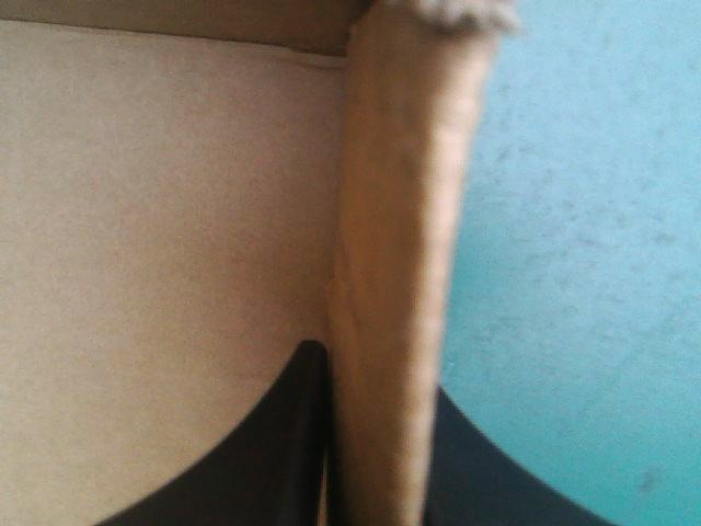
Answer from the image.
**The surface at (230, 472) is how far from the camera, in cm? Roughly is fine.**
7 centimetres

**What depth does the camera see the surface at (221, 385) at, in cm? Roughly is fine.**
16 centimetres

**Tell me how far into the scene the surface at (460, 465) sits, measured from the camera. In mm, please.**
73 millimetres

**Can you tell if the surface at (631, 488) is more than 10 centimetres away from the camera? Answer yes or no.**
yes

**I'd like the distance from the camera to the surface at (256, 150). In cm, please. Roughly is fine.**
14 centimetres

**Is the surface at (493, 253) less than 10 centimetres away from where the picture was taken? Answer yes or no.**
no

